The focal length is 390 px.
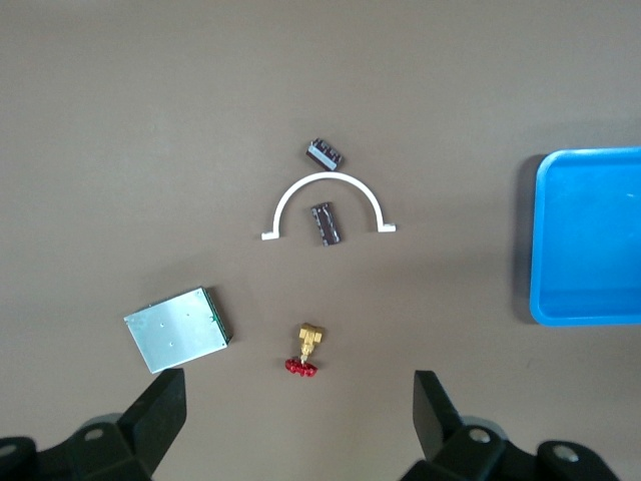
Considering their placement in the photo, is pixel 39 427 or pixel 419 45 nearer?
pixel 419 45

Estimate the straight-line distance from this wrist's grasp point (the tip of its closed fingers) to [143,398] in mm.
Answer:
63

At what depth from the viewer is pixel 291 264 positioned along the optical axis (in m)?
0.61

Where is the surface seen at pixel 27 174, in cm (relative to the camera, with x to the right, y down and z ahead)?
(-45.1, -10.7, 58.6)

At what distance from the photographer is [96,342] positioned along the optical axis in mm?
629

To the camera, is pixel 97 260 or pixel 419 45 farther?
pixel 97 260

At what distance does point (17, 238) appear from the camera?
60.1 centimetres

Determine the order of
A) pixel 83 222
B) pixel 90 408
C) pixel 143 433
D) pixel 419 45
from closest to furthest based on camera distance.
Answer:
pixel 143 433
pixel 419 45
pixel 83 222
pixel 90 408

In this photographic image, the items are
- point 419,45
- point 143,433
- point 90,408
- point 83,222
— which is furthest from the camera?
point 90,408

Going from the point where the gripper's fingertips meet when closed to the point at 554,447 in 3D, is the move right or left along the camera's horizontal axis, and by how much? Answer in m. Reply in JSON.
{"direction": "right", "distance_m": 0.069}

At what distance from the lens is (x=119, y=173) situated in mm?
586

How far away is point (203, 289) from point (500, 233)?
46.0cm

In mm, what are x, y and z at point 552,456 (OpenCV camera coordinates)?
(56, 52, 95)

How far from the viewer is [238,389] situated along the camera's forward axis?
0.64 meters

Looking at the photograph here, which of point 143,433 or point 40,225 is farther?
point 40,225

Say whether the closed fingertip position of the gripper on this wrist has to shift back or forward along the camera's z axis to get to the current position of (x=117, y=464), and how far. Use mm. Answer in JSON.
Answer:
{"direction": "back", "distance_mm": 78}

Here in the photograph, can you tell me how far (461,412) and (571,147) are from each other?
45.3cm

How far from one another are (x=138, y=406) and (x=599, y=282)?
692 millimetres

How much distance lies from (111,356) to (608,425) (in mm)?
837

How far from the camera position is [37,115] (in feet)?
1.88

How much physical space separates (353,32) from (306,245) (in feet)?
1.03

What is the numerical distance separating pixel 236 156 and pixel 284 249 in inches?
6.16

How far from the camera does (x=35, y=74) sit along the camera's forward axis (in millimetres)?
563

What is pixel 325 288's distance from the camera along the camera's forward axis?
612 mm

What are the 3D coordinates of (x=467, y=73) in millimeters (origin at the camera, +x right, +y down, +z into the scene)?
(208, -248, 560)

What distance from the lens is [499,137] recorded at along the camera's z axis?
1.882ft

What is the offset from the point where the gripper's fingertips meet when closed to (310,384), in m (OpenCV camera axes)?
(-0.011, 0.167, 0.474)
